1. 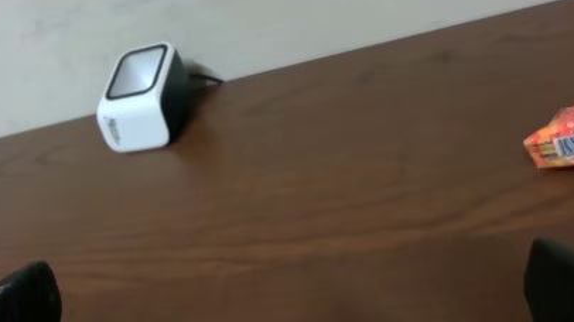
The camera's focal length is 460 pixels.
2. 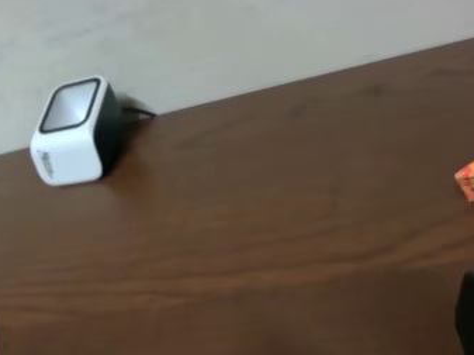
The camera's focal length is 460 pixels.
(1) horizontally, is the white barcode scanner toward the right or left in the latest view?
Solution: left
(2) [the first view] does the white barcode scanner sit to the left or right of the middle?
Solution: left
